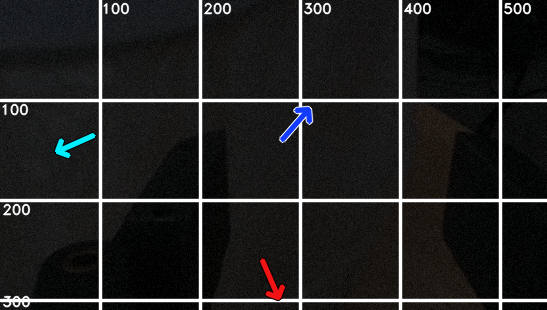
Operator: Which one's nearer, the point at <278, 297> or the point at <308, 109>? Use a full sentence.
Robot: Between the point at <278, 297> and the point at <308, 109>, the one that comes first in depth is the point at <308, 109>.
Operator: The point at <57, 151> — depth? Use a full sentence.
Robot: In camera coordinates, the point at <57, 151> has a depth of 12.4 cm.
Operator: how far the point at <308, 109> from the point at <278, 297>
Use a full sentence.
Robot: The distance of the point at <308, 109> from the point at <278, 297> is about 8.2 cm.
